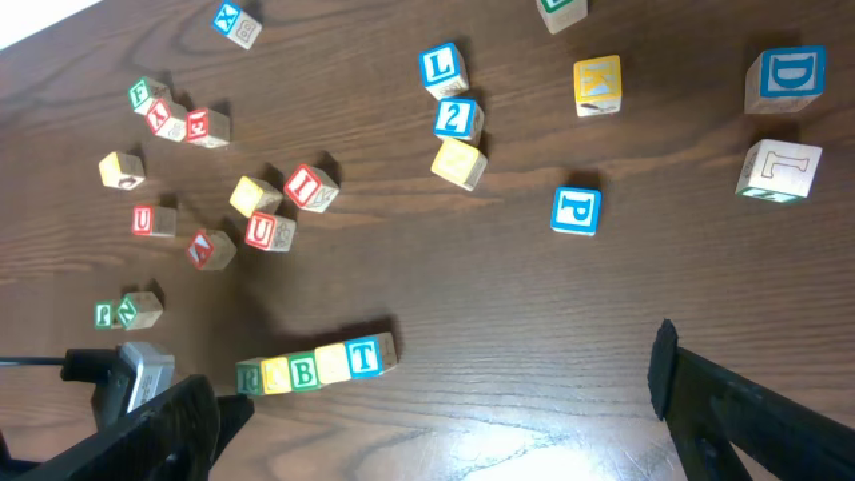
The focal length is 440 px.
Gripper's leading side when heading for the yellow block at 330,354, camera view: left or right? left
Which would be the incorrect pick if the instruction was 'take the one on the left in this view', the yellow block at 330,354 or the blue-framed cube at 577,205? the blue-framed cube
